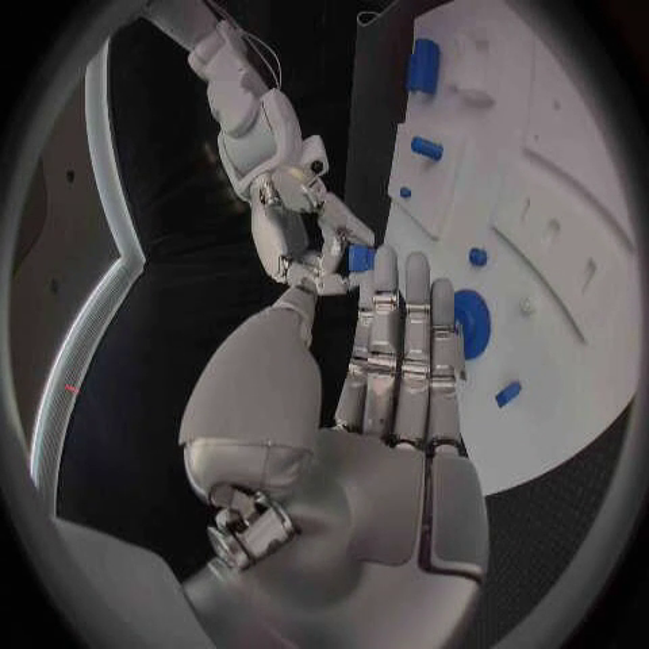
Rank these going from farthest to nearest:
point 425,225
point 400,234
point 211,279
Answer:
point 211,279, point 400,234, point 425,225

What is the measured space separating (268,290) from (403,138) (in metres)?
0.945

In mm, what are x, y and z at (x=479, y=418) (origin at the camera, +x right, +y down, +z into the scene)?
(157, 77, 141)

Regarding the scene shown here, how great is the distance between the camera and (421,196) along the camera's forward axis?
19.7 centimetres

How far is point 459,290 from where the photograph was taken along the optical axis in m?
0.170

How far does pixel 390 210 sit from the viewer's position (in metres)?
0.308

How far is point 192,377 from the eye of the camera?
0.665 metres

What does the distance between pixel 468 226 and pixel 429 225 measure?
0.186 feet

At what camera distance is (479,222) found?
12.9 centimetres

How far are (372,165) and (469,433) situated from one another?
455mm

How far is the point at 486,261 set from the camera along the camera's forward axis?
0.127 meters

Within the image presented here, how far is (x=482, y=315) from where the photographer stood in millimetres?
133

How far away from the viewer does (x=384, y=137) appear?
0.287 metres

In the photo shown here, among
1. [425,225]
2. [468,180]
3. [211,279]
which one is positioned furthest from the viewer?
[211,279]

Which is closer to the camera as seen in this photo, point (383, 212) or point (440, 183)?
point (440, 183)

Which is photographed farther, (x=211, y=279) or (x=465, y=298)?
(x=211, y=279)

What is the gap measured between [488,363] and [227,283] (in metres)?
1.238

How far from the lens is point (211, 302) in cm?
95.1

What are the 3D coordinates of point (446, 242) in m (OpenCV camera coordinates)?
(0.139, -0.077, 0.179)

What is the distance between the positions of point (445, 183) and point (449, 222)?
0.036 meters

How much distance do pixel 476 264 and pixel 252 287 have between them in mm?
1095

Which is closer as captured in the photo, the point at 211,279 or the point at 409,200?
the point at 409,200

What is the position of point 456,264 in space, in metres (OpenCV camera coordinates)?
(0.142, -0.054, 0.169)
